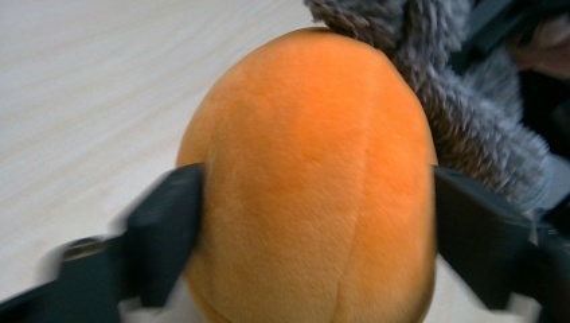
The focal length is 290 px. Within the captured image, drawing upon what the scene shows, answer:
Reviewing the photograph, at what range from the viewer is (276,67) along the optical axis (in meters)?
0.079

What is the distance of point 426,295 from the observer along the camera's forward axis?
74 mm

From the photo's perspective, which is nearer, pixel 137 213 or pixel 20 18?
pixel 137 213

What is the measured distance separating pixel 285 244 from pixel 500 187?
9.6 cm

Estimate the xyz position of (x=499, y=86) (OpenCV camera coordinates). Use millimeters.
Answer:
(99, -35, 134)

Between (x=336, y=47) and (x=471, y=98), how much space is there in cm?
6.0

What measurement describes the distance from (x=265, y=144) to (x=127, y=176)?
0.142 m

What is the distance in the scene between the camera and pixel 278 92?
75 mm

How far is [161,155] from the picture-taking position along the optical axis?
19.6 centimetres

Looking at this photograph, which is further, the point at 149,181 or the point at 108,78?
the point at 108,78

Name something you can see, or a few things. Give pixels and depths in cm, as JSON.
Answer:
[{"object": "round orange plush ball", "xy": [309, 175], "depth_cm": 6.9}]

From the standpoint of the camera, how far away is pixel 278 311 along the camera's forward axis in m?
0.067

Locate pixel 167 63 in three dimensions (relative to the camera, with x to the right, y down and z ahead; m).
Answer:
(-0.108, -0.090, 0.268)

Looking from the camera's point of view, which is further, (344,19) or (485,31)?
(485,31)

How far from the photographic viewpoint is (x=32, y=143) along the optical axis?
7.17 inches

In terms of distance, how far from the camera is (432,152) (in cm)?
8.5

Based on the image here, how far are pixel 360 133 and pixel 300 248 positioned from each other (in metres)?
0.031

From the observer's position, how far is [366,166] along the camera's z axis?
7.0cm
